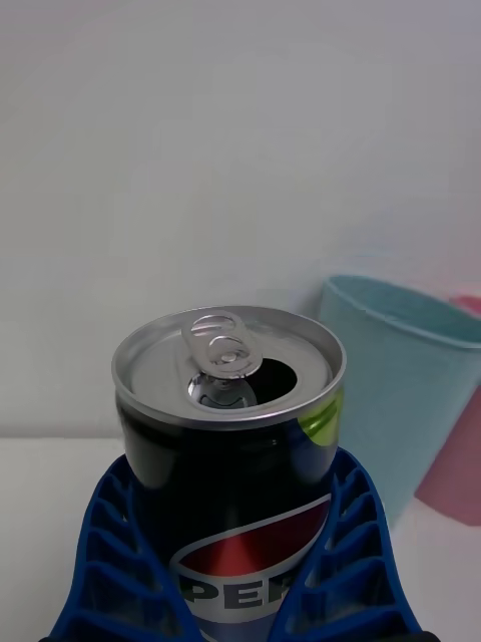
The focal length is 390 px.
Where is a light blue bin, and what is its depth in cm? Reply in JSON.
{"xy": [408, 371], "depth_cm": 31.0}
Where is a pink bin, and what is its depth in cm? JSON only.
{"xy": [455, 483], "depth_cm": 42.8}
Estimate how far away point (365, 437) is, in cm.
34.3
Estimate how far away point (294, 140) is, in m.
0.360
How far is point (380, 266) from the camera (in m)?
0.439
